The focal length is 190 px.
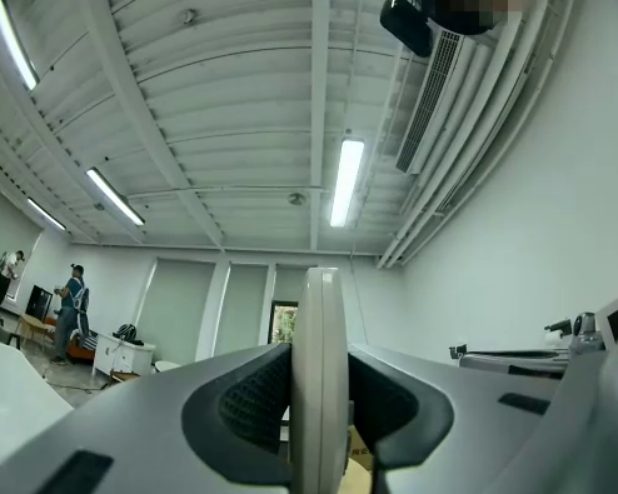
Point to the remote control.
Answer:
[320, 368]

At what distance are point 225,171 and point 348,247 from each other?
8.081 ft

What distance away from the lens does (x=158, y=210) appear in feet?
9.57

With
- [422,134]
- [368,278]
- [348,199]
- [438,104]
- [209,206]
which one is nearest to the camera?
[438,104]

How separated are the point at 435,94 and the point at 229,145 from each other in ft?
6.87

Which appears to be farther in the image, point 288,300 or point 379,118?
point 288,300

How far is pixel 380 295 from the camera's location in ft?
10.88

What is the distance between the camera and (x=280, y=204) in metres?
2.81

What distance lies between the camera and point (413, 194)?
7.375 ft

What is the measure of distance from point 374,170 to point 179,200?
9.707 feet

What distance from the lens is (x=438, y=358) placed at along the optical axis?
2057 mm

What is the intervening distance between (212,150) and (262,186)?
0.75 metres

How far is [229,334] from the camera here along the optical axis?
3.17m

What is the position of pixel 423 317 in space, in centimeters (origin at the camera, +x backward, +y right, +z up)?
(-263.0, 182.8, -111.5)

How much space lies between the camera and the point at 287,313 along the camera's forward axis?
342.1cm

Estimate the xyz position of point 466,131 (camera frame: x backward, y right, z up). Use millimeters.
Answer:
(-1221, 1365, 1023)

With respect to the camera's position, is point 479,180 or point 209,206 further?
point 209,206

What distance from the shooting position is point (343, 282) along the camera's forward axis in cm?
348.0
